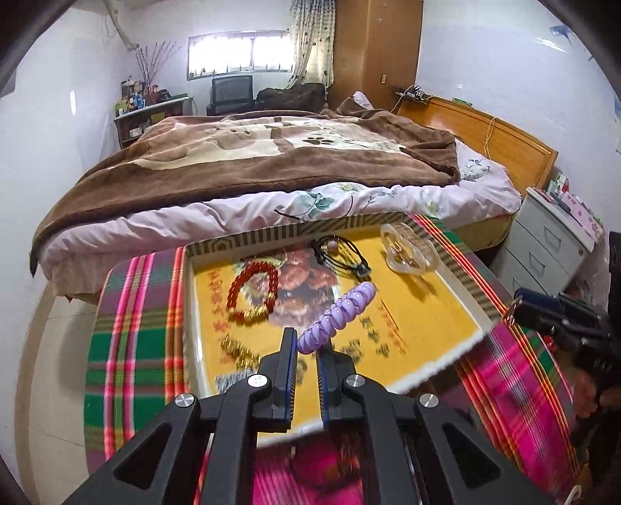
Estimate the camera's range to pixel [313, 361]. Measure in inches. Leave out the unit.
8.1
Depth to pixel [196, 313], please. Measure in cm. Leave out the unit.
23.3
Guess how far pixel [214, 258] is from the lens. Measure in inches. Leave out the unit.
11.2
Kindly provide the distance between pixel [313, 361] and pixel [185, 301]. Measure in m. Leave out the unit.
0.134
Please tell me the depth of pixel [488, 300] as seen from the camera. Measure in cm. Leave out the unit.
22.9
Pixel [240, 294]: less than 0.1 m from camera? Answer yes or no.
no
